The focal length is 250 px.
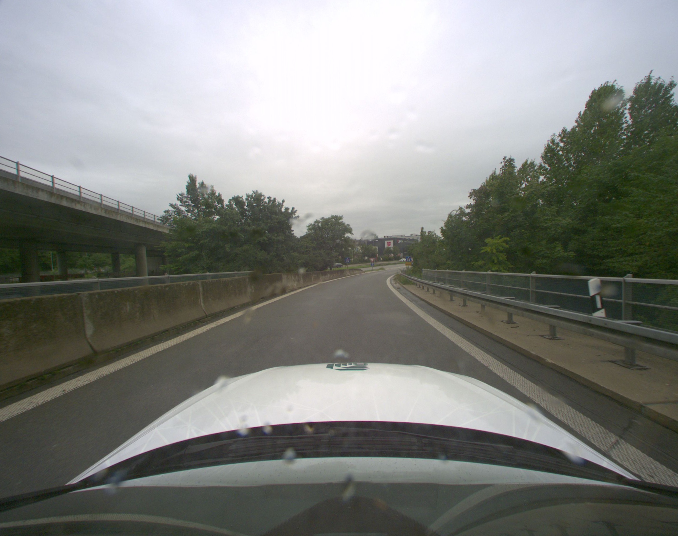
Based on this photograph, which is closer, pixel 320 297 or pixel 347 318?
pixel 347 318

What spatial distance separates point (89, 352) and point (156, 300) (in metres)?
1.69

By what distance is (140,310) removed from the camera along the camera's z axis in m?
5.11

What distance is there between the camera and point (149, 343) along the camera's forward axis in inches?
201

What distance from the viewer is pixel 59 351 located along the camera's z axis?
12.0 ft

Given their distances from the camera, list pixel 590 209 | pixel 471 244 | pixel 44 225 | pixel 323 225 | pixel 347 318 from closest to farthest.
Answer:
pixel 347 318
pixel 471 244
pixel 590 209
pixel 44 225
pixel 323 225

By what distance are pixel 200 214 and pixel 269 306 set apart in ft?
48.4

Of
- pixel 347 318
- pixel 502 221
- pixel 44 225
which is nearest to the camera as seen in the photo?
pixel 347 318

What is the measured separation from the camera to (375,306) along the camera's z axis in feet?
30.9

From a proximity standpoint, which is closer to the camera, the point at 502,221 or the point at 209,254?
the point at 502,221

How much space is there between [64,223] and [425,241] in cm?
3443

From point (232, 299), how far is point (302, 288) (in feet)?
25.2

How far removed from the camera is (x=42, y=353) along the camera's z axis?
137 inches

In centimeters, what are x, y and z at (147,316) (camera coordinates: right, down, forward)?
(-391, 97, 528)

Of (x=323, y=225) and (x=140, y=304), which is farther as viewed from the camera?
(x=323, y=225)

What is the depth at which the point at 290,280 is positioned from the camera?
1557 cm

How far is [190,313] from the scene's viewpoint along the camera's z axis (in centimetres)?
653

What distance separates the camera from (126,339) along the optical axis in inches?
181

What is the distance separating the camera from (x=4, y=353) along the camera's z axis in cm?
313

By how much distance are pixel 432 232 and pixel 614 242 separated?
21.8 metres

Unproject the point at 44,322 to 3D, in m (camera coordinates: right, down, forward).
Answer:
(-4.02, 0.73, 3.55)

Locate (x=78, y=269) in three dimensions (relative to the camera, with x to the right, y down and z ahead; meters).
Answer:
(-80.95, 0.44, 80.47)

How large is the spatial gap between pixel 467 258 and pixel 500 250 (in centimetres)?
185
